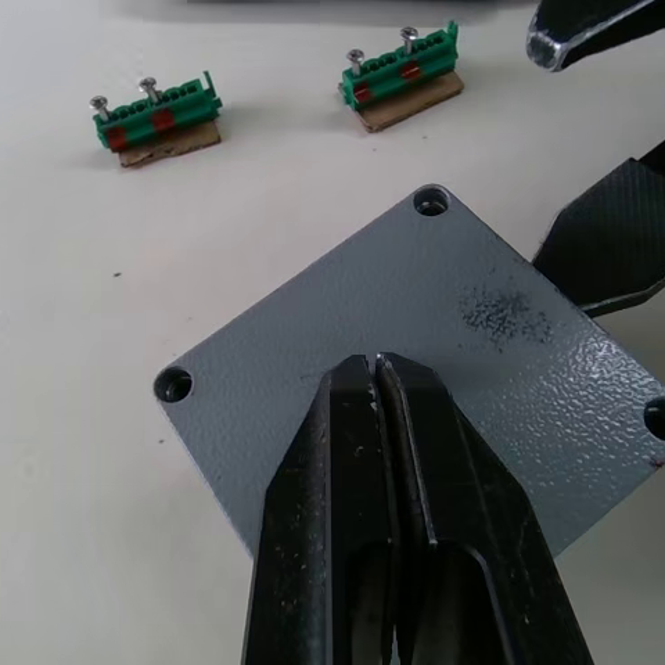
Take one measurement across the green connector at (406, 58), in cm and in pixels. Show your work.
True span ≈ 4.5 cm
Endpoints: (340, 87), (456, 38)
Span in the image = sqrt((456 - 340)^2 + (87 - 38)^2) = 126 px
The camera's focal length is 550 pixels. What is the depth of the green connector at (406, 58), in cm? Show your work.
Distance = focal length * true span / span in the image = 550 * 4.5 / 126 = 19.6 cm
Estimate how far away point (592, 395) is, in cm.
9.9
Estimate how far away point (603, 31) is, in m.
0.092
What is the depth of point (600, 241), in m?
0.118
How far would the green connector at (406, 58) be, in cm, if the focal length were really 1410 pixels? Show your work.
Distance = focal length * true span / span in the image = 1410 * 4.5 / 126 = 50.4 cm
